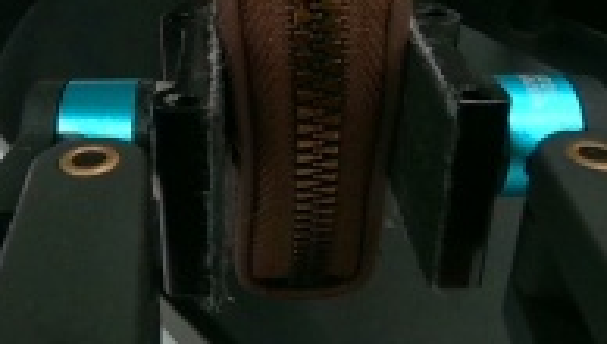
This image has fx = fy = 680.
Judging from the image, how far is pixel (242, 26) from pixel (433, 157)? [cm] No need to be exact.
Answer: 3cm
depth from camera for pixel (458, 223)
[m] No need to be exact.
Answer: 0.09m
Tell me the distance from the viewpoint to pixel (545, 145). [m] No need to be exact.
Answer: 0.08m
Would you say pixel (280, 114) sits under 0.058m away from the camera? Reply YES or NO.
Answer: NO
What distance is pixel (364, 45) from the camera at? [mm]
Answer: 94mm
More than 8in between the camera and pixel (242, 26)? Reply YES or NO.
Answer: NO
